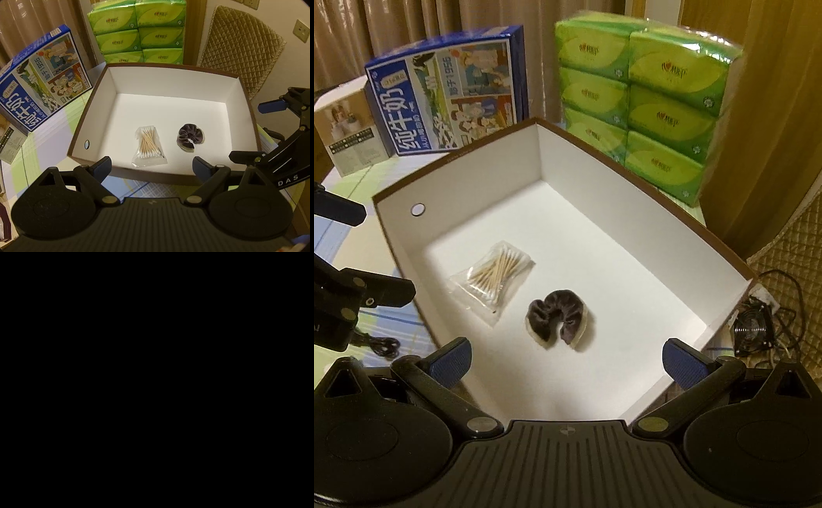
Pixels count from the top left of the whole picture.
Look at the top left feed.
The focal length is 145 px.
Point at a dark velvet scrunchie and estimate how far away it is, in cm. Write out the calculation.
Location: (189, 137)
Edge pixels: (179, 147), (199, 128)
Apparent span = √((199 - 179)² + (147 - 128)²) = 28 px
Actual span ≈ 6.3 cm
Distance from the camera = focal length × actual span / apparent span = 145 × 6.3 / 28 = 32.6 cm
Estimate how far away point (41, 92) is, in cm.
32.3
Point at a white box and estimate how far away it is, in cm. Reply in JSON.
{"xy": [242, 101], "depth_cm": 28.8}
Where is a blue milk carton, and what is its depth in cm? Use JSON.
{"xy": [40, 81], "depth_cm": 29.8}
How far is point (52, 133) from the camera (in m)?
0.365
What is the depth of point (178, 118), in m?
0.368
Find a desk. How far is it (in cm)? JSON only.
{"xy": [48, 140], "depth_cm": 35.5}
